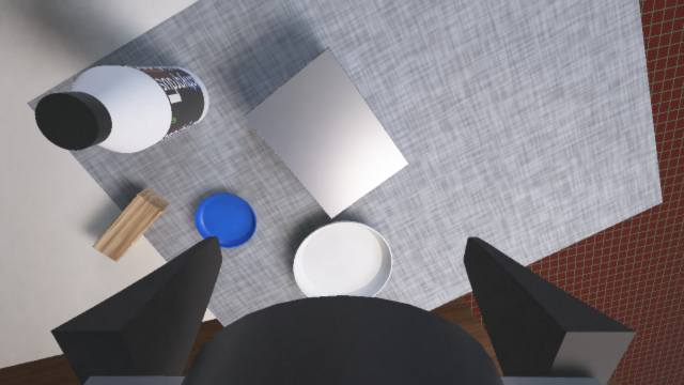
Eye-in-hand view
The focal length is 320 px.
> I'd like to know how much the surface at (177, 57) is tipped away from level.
Approximately 0°
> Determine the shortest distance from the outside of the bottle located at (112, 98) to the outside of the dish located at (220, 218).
Approximately 0.074 m
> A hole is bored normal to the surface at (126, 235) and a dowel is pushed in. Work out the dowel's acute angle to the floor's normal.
Approximately 0°
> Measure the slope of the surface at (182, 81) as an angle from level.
Approximately 90°
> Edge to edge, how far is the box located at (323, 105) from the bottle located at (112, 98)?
Approximately 0.042 m
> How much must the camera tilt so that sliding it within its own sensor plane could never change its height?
Approximately 22°
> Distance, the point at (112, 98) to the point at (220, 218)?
Approximately 0.192 m
